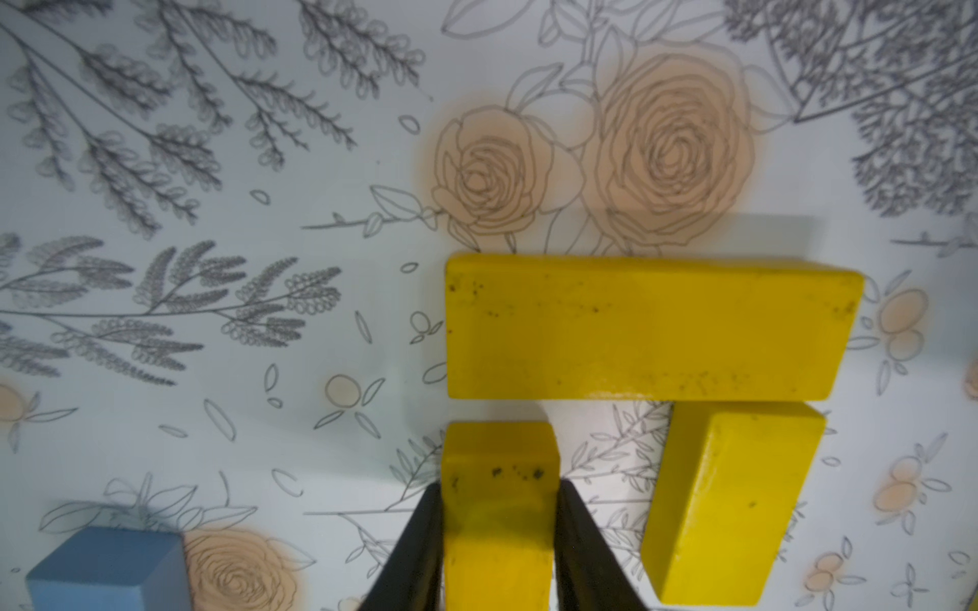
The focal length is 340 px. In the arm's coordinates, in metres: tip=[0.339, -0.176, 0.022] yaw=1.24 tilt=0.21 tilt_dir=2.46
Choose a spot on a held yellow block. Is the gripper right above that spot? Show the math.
Held yellow block: pixel (498, 454)
Spot straight below the gripper: (494, 498)
Offset right in the image ≈ 0.000 m
Offset up in the image ≈ 0.018 m
Image right, in the arm's axes = (cos(yaw), sin(yaw)) = (cos(1.24), sin(1.24)) = (0.325, 0.946)
Image up, in the arm's axes = (-sin(yaw), cos(yaw)) = (-0.946, 0.325)
Move = offset right × image right + offset up × image up = 0.000 × (0.325, 0.946) + 0.018 × (-0.946, 0.325) = (-0.017, 0.006) m
New position = tip + move = (0.339, -0.176) + (-0.017, 0.006) = (0.322, -0.170) m
Length of the move = √((-0.017)² + 0.006²) = 0.018 m
Lined up (within 0.02 m)? 0.018 < 0.02, so yes
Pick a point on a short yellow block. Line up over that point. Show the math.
Short yellow block: pixel (731, 507)
Spot straight below the gripper: (494, 498)
Offset right in the image ≈ 0.062 m
Offset up in the image ≈ 0.001 m
Image right, in the arm's axes = (cos(yaw), sin(yaw)) = (cos(1.24), sin(1.24)) = (0.325, 0.946)
Image up, in the arm's axes = (-sin(yaw), cos(yaw)) = (-0.946, 0.325)
Move = offset right × image right + offset up × image up = 0.062 × (0.325, 0.946) + 0.001 × (-0.946, 0.325) = (0.019, 0.059) m
New position = tip + move = (0.339, -0.176) + (0.019, 0.059) = (0.358, -0.117) m
Length of the move = √(0.019² + 0.059²) = 0.062 m
Lined up to begin with (within 0.02 m)? 0.062 ≥ 0.02, so no
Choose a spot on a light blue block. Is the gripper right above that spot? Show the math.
Light blue block: pixel (106, 568)
Spot straight below the gripper: (494, 498)
Offset right in the image ≈ -0.106 m
Offset up in the image ≈ -0.014 m
Image right, in the arm's axes = (cos(yaw), sin(yaw)) = (cos(1.24), sin(1.24)) = (0.325, 0.946)
Image up, in the arm's axes = (-sin(yaw), cos(yaw)) = (-0.946, 0.325)
Move = offset right × image right + offset up × image up = -0.106 × (0.325, 0.946) + (-0.014) × (-0.946, 0.325) = (-0.021, -0.105) m
New position = tip + move = (0.339, -0.176) + (-0.021, -0.105) = (0.318, -0.281) m
Length of the move = √((-0.021)² + (-0.105)²) = 0.107 m
Lined up (within 0.02 m)? 0.107 ≥ 0.02, so no
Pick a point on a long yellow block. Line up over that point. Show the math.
Long yellow block: pixel (646, 328)
Spot straight below the gripper: (494, 498)
Offset right in the image ≈ 0.033 m
Offset up in the image ≈ 0.049 m
Image right, in the arm's axes = (cos(yaw), sin(yaw)) = (cos(1.24), sin(1.24)) = (0.325, 0.946)
Image up, in the arm's axes = (-sin(yaw), cos(yaw)) = (-0.946, 0.325)
Move = offset right × image right + offset up × image up = 0.033 × (0.325, 0.946) + 0.049 × (-0.946, 0.325) = (-0.036, 0.047) m
New position = tip + move = (0.339, -0.176) + (-0.036, 0.047) = (0.303, -0.129) m
Length of the move = √((-0.036)² + 0.047²) = 0.059 m
Lined up to begin with (within 0.02 m)? 0.059 ≥ 0.02, so no
